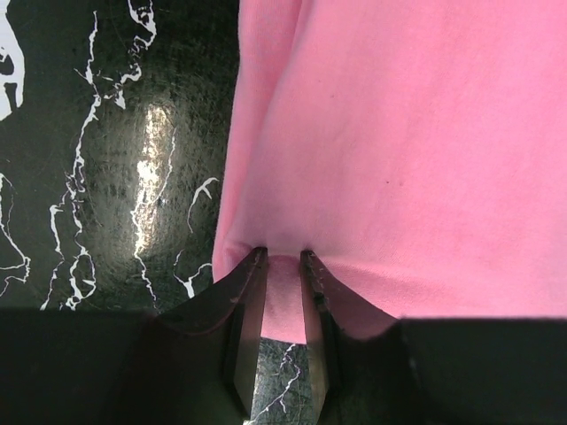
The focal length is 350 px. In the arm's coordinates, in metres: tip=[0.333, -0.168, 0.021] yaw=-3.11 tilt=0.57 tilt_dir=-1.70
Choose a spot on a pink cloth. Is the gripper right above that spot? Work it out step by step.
Pink cloth: at (399, 142)
Spot straight below the gripper: (279, 256)
Gap right in the image ≈ 0.048 m
Gap up in the image ≈ 0.051 m
Image right, in the arm's axes = (cos(yaw), sin(yaw)) = (cos(-3.11), sin(-3.11)) = (-1.000, -0.032)
Image up, in the arm's axes = (-sin(yaw), cos(yaw)) = (0.032, -1.000)
Move = gap right × image right + gap up × image up = 0.048 × (-1.000, -0.032) + 0.051 × (0.032, -1.000) = (-0.046, -0.053) m
Goal = tip + move = (0.333, -0.168) + (-0.046, -0.053) = (0.287, -0.221) m
Distance to move = √((-0.046)² + (-0.053)²) = 0.070 m
Lined up (within 0.02 m)? 0.070 ≥ 0.02, so no
